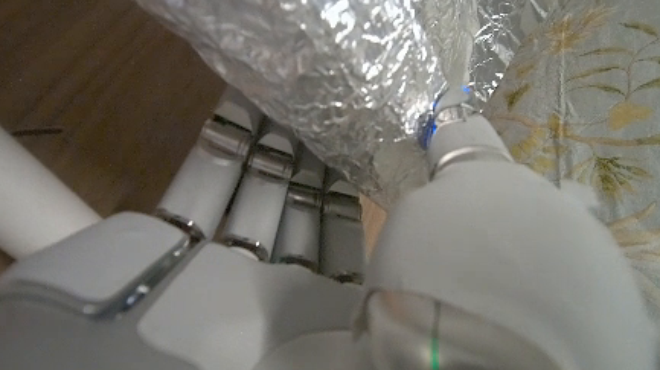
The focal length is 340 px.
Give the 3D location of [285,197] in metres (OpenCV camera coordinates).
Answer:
(-0.015, 0.004, 0.114)

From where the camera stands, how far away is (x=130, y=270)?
0.203 feet

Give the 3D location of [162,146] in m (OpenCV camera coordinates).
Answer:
(-0.087, -0.018, 0.173)

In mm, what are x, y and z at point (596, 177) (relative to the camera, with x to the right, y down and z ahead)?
(330, -9, 427)

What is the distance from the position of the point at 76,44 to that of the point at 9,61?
0.082 ft

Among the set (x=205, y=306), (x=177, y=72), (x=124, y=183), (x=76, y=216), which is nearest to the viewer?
(x=205, y=306)

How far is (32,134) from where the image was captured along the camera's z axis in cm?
13.0

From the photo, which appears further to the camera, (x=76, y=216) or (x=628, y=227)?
(x=628, y=227)

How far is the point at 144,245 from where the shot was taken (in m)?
0.068

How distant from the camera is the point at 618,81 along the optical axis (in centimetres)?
47.1

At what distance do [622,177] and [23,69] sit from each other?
545 millimetres

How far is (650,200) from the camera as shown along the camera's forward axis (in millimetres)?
383

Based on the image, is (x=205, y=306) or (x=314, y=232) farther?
(x=314, y=232)

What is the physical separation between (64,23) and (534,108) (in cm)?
58.5

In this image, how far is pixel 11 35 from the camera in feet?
0.409

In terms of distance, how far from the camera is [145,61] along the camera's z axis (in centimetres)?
16.6

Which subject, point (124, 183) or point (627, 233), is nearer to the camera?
point (124, 183)

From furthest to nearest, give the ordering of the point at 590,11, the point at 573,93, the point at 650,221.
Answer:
the point at 590,11 → the point at 573,93 → the point at 650,221

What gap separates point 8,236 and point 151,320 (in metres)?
0.091

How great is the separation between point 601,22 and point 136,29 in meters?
0.662

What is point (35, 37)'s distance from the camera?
0.131 m

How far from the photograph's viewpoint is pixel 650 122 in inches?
16.57

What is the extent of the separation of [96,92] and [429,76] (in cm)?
14.1
